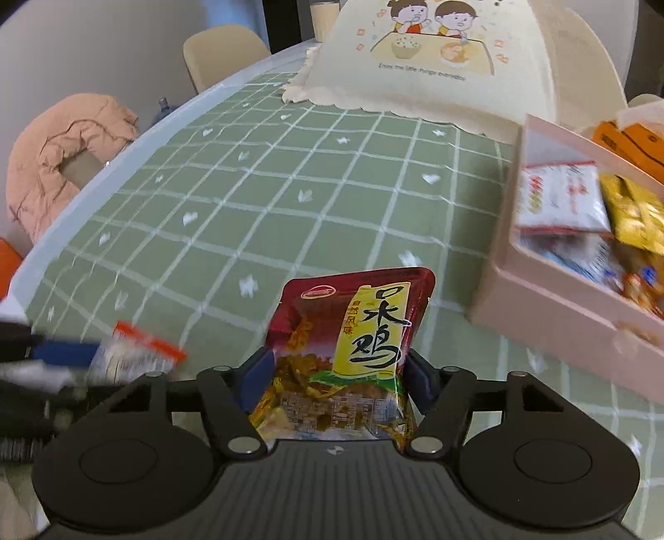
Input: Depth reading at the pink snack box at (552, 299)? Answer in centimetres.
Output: It's roughly 12.4 cm from the lens.
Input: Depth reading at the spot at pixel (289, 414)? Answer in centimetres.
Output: It's roughly 10.7 cm from the lens.
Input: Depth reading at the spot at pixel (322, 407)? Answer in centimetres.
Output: It's roughly 10.5 cm from the lens.
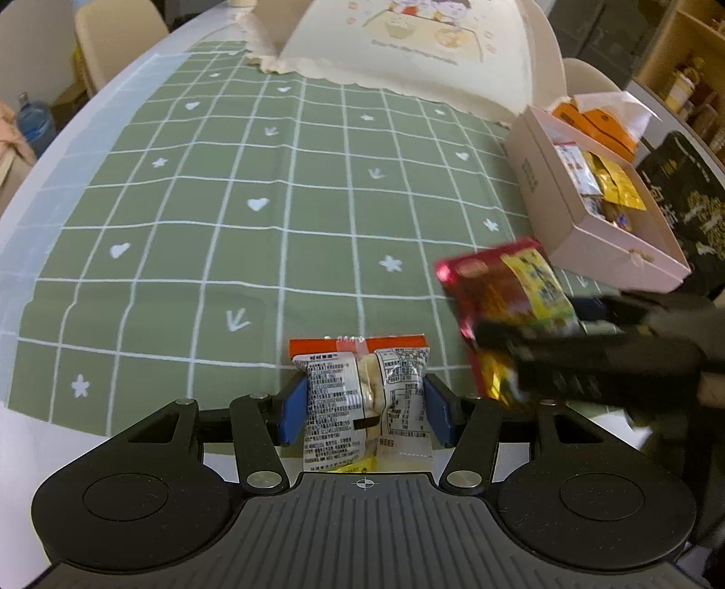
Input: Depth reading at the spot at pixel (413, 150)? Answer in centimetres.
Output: It's roughly 31.0 cm from the lens.
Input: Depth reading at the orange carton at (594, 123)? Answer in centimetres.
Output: It's roughly 38.6 cm from the lens.
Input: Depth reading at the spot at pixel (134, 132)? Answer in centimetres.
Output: It's roughly 25.3 cm from the lens.
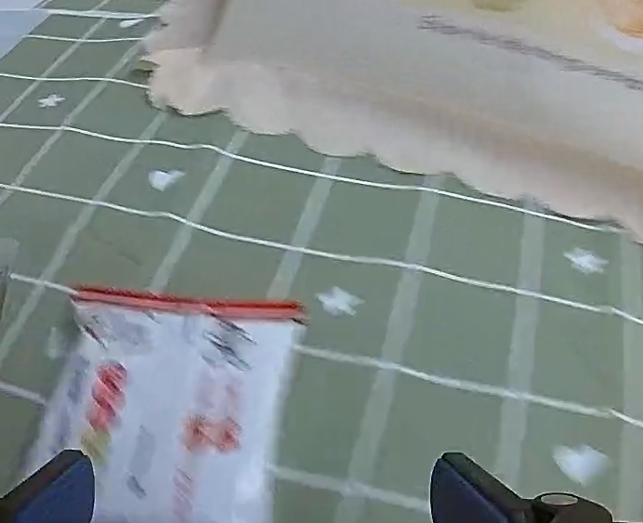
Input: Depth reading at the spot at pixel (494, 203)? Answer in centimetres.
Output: It's roughly 31.0 cm from the lens.
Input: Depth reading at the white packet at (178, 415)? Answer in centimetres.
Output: It's roughly 21.5 cm from the lens.
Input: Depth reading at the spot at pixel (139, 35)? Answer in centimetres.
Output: It's roughly 41.9 cm from the lens.
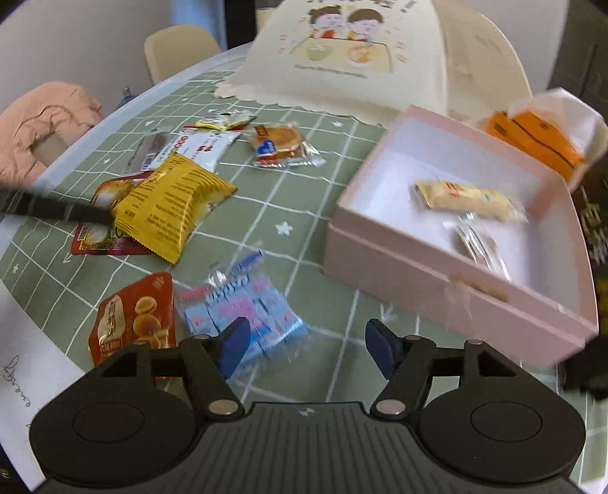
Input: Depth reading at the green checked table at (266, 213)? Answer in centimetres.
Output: It's roughly 24.3 cm from the lens.
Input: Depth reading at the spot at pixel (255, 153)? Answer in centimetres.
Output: It's roughly 30.0 cm from the lens.
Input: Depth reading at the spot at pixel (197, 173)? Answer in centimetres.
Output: It's roughly 23.2 cm from the lens.
